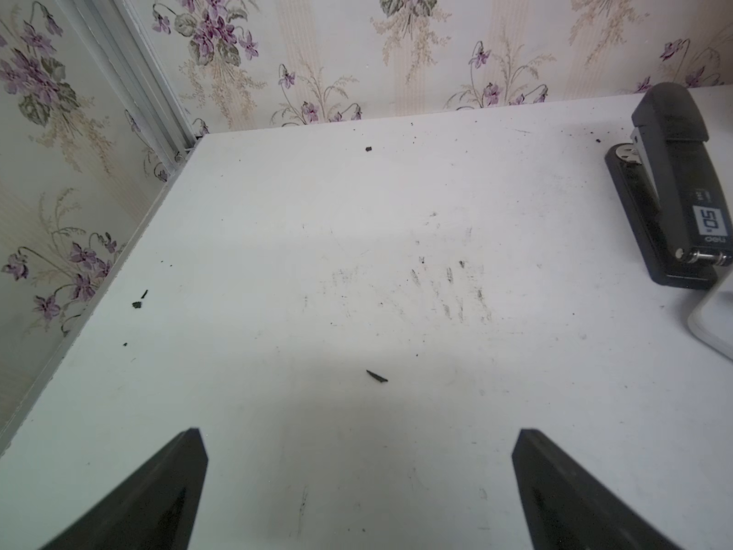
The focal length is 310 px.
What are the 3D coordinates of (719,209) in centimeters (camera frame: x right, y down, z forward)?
(21.2, -3.7, 18.3)

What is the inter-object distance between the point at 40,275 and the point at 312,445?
11.47 inches

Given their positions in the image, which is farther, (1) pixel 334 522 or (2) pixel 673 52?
(2) pixel 673 52

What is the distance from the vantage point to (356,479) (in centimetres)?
15.7

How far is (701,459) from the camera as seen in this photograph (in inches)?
5.74

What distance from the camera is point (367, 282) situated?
9.07 inches

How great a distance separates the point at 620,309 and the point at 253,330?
0.242 metres

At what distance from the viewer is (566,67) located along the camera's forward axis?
1.177ft

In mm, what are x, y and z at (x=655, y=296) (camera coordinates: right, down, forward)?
(187, 13, 197)

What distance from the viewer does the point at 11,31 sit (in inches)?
10.25

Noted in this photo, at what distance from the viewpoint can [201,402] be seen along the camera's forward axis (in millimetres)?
190

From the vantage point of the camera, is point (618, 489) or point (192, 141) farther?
point (192, 141)

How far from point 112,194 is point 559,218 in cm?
45.1

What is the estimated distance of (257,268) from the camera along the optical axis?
25.1cm

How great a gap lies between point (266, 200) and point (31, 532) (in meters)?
0.251

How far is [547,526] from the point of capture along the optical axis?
80mm

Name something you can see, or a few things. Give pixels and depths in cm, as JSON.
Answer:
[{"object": "black stapler", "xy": [677, 191], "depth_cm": 19.5}]

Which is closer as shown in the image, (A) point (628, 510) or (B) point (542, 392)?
(A) point (628, 510)
